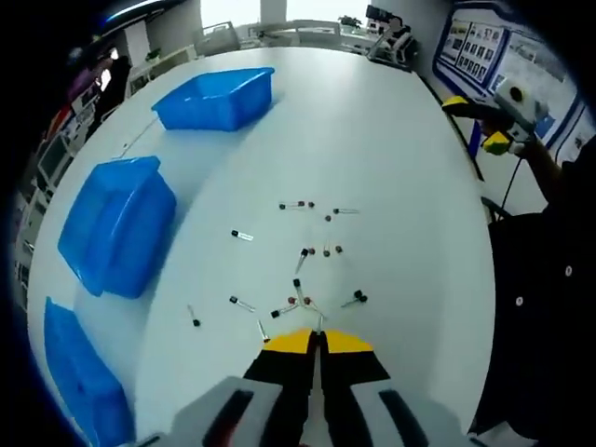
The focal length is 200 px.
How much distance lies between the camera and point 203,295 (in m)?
0.128

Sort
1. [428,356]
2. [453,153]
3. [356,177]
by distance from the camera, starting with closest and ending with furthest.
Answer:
[428,356], [356,177], [453,153]

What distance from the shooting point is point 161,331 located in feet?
0.365

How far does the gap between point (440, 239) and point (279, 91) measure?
0.325 metres

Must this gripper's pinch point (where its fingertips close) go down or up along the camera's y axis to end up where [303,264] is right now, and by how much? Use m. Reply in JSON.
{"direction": "up", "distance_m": 0.035}

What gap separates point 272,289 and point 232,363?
0.208 ft

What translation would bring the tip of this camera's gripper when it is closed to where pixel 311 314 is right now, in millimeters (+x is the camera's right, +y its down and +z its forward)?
(2, -1, 5)

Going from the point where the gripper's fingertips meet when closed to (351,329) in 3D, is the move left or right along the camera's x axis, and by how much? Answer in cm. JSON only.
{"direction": "right", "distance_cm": 3.0}

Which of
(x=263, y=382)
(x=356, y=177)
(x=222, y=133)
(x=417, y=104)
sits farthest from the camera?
(x=417, y=104)

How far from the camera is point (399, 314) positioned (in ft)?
0.431

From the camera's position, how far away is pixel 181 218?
152 mm

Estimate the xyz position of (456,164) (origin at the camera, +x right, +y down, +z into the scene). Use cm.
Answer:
(21.6, -11.6, 21.6)

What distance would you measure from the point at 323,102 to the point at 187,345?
337mm

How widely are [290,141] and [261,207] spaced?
9.4cm

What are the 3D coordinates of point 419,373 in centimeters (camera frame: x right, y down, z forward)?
(8.5, 10.4, 11.1)

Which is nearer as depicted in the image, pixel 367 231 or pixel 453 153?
pixel 367 231

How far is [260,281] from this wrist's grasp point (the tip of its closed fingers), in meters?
0.043

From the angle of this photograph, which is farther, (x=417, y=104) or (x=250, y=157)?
(x=417, y=104)

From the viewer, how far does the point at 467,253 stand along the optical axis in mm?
157

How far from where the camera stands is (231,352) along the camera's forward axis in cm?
11.3

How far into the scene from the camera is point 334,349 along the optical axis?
0.283ft

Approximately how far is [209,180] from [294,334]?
0.163 metres

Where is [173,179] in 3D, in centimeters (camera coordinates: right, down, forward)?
(-15.4, -7.0, 17.1)

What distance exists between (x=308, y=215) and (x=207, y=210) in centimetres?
9.2

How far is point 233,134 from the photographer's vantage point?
0.201m

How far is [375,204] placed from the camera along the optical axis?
0.170 meters

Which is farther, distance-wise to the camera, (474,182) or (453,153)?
(453,153)
